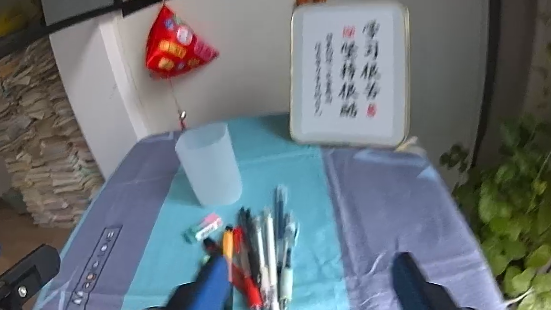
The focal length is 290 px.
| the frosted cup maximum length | 109 millimetres |
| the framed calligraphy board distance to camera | 431 millimetres |
